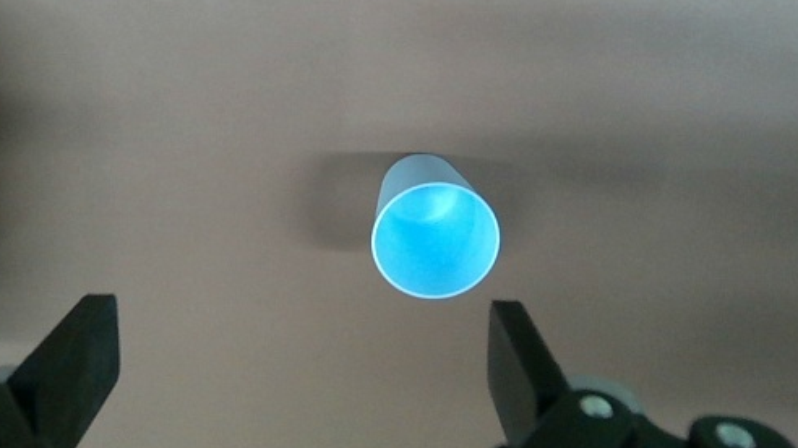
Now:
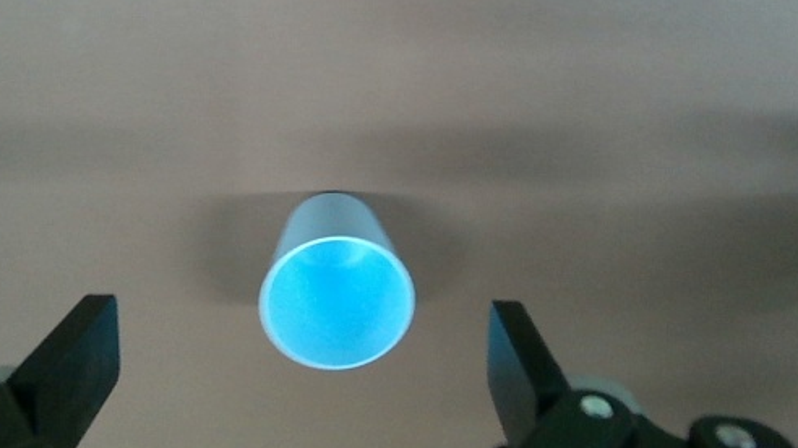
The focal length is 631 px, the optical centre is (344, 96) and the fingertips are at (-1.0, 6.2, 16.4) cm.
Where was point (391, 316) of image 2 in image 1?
[478, 255]
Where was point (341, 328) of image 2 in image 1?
[435, 264]
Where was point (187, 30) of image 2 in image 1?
[309, 7]
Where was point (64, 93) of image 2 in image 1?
[201, 56]
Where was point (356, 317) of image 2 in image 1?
[447, 255]
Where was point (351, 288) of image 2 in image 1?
[442, 232]
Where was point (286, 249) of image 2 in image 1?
[386, 197]
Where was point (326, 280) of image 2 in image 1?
[417, 227]
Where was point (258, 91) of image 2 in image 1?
[367, 64]
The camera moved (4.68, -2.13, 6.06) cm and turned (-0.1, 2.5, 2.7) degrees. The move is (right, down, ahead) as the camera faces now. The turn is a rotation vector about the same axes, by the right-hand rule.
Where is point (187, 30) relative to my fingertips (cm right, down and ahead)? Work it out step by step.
In image 1: (309, 7)
Lens distortion: small
Without the rotation = (309, 7) rotated by (0.1, -2.5, -2.7) degrees = (277, 8)
Parallax in x = 277 − 187 = 90 px
Pixels from centre = 277 − 344 = -67 px
Depth = (focal length × move right − pixels from centre × move ahead) ÷ parallax = (631 × 4.68 − (-67) × 6.06) ÷ 90 = (2953.08 − (-406.02)) ÷ 90 = 3359.1 ÷ 90 = 37.3 cm
Right of the camera = (x − centre x) × depth ÷ focal length = (187 − 344) × 37.3 ÷ 631 = -9.3 cm
Down from the camera = (y − centre y) × depth ÷ focal length = (30 − 96) × 37.3 ÷ 631 = -3.9 cm
From the fingertips = (right, down, depth) − fingertips = (-9.3, -3.9, 37.3) − (-1.0, 6.2, 16.4) = (-8.3, -10.1, 20.9) cm
Is that point where the fingertips would close? no
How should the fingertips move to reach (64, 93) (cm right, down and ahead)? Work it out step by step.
In image 1: (201, 56)
Lens distortion: small
Without the rotation = (201, 56) rotated by (0.1, -2.5, -2.7) degrees = (170, 62)
Parallax in x = 170 − 64 = 106 px
Pixels from centre = 170 − 344 = -174 px
Depth = (focal length × move right − pixels from centre × move ahead) ÷ parallax = (631 × 4.68 − (-174) × 6.06) ÷ 106 = (2953.08 − (-1054.44)) ÷ 106 = 4007.52 ÷ 106 = 37.8 cm
Right of the camera = (x − centre x) × depth ÷ focal length = (64 − 344) × 37.8 ÷ 631 = -16.8 cm
Down from the camera = (y − centre y) × depth ÷ focal length = (93 − 96) × 37.8 ÷ 631 = -0.2 cm
From the fingertips = (right, down, depth) − fingertips = (-16.8, -0.2, 37.8) − (-1.0, 6.2, 16.4) = (-15.8, -6.4, 21.4) cm
Is that point where the fingertips would close? no
